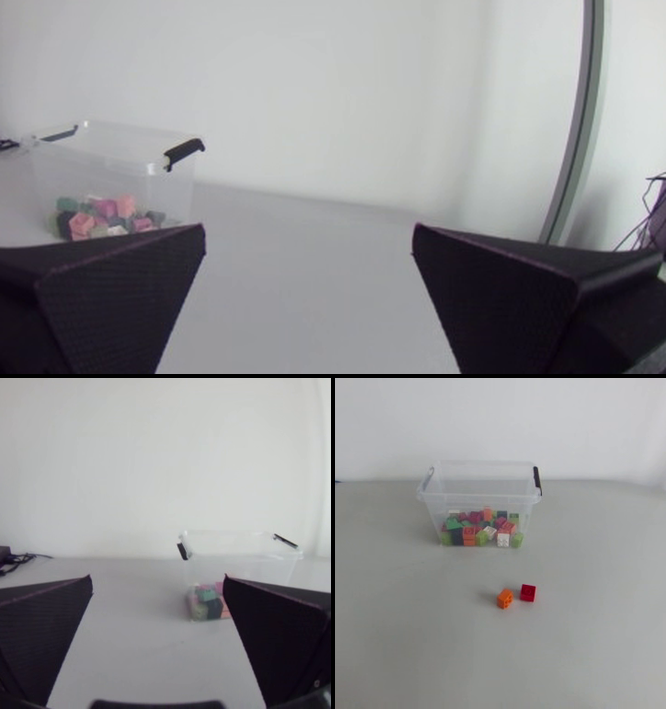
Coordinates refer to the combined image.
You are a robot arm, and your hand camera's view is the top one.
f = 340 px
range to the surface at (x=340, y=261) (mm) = 568
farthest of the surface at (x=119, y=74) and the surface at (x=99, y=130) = surface at (x=119, y=74)
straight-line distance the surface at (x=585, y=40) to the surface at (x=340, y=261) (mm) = 675
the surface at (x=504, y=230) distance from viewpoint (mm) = 895
